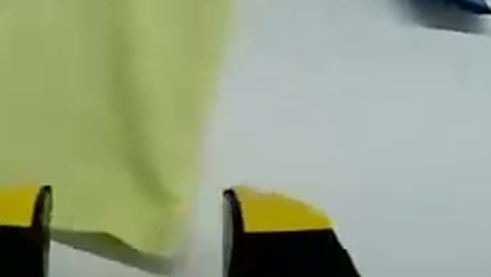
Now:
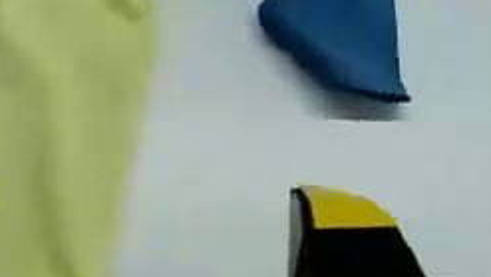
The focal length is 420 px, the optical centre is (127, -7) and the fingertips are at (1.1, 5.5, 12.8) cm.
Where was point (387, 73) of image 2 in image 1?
out of view
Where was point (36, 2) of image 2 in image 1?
out of view
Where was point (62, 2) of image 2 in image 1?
out of view
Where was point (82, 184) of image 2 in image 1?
[165, 81]
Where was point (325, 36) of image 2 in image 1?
out of view
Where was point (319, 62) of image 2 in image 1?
out of view
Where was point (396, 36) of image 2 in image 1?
out of view
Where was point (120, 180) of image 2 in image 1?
[206, 78]
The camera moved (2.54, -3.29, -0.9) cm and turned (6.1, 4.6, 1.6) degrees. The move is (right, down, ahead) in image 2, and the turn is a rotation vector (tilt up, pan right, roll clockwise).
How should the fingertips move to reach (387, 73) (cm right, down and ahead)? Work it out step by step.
Same point in image 1: out of view, so can't triangulate
Depth by eye ~ 18.8 cm
Right of the camera ~ 13.8 cm
Down from the camera ~ 4.2 cm
Offset = (right, down, depth) - fingertips = (13.8, 4.2, 18.8) - (1.1, 5.5, 12.8) = (12.7, -1.3, 6.0) cm
Between the fingers? no
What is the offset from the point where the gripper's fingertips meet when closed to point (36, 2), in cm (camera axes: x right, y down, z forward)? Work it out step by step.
Same point in image 1: out of view, so can't triangulate
Depth by eye ~ 28.2 cm
Right of the camera = (x - centre x) * depth / focal length = (36 - 127) * 28.2 / 420 = -6.1 cm
Down from the camera = (y - centre y) * depth / focal length = (2 - (-7)) * 28.2 / 420 = 0.6 cm
Offset = (right, down, depth) - fingertips = (-6.1, 0.6, 28.2) - (1.1, 5.5, 12.8) = (-7.2, -4.9, 15.4) cm
Between the fingers? no
